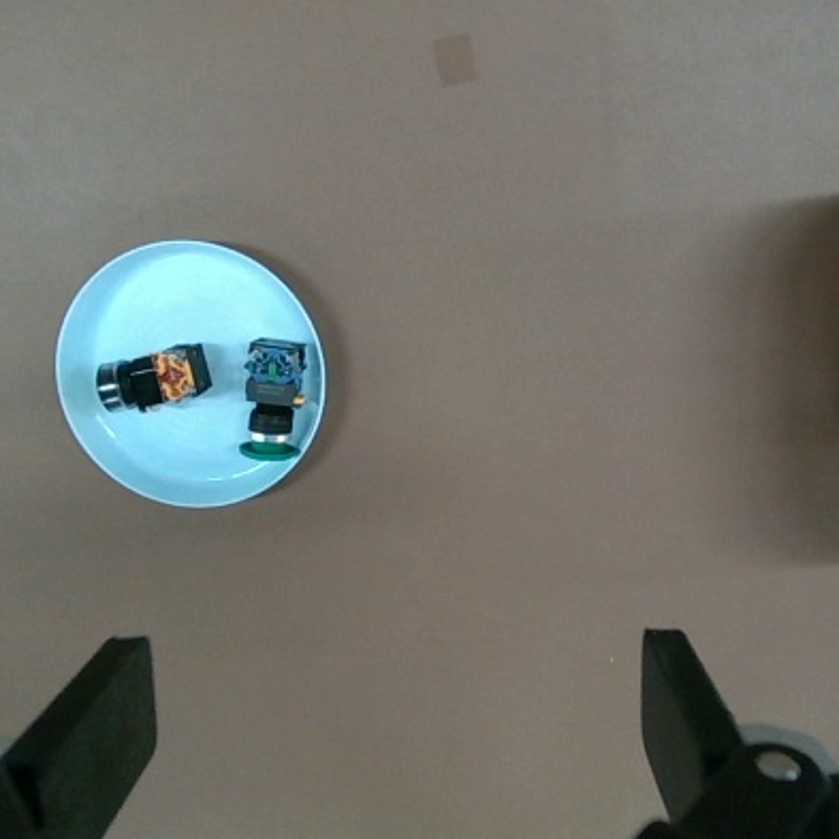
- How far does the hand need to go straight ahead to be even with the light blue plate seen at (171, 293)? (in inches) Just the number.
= 16
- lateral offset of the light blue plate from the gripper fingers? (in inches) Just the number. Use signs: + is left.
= +7
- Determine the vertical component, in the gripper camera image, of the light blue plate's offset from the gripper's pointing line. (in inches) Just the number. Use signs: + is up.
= +2
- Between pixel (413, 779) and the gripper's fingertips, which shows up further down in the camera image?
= pixel (413, 779)
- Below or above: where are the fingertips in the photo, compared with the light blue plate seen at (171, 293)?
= below
